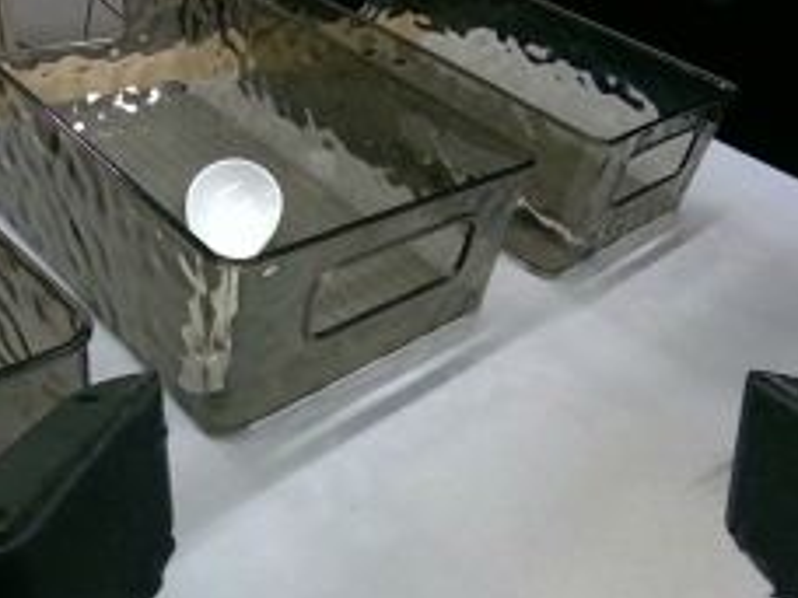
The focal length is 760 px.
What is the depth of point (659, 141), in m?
0.376
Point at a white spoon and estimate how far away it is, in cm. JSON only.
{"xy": [232, 204], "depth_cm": 34.2}
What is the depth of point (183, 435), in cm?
26.4
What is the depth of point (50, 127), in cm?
26.4
